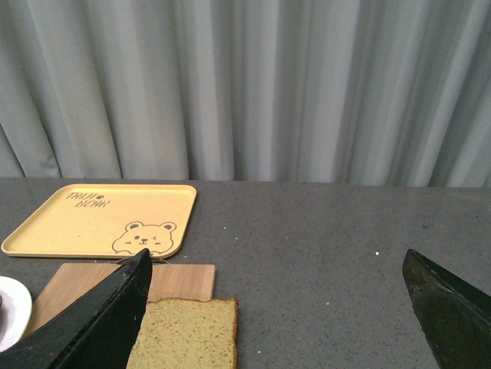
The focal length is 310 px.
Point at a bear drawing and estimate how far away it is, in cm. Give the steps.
Location: (154, 237)
Edge pixels: (119, 237), (171, 237)
Size in pixels = 171 - 119 = 52 px
Physical size ≈ 9.4 cm
Depth = focal length · physical size / size in pixels = 310 · 9.4 / 52 = 56.0 cm
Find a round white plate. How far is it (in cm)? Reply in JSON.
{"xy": [16, 307], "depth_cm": 39.2}
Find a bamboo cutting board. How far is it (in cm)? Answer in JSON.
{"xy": [185, 280], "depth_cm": 44.3}
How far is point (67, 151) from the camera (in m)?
0.714
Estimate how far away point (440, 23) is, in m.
0.572
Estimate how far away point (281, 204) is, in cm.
64.8
